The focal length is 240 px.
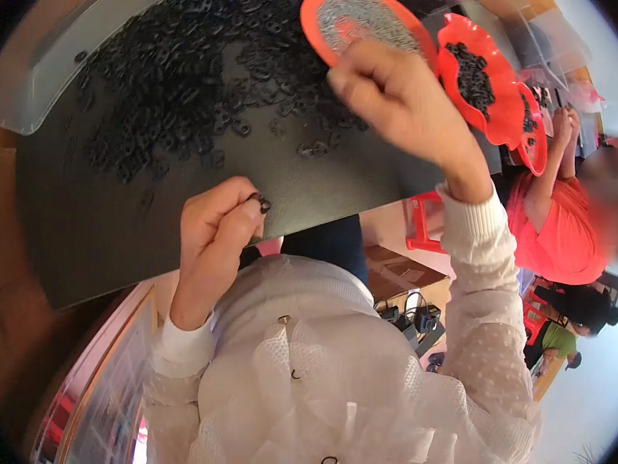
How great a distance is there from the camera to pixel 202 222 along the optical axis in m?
0.151

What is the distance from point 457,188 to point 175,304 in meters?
0.270

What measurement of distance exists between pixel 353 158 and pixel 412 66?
0.464 ft

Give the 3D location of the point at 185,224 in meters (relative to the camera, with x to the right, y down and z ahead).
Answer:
(-0.087, -0.006, 0.151)

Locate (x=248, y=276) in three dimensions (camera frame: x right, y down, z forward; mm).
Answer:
(-96, 69, 360)

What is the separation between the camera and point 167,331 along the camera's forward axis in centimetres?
18.8

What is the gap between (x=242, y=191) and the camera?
16.2 cm

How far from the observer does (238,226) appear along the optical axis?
151 mm

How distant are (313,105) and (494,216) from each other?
21.6cm

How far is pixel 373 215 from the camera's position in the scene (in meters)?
1.140

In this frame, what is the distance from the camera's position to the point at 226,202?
157mm

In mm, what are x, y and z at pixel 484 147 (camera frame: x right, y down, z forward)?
(308, -150, 312)

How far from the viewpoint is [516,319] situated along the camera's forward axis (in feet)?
0.586

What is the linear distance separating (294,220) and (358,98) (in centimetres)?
14.3

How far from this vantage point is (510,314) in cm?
18.0

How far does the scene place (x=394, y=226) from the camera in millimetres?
1142
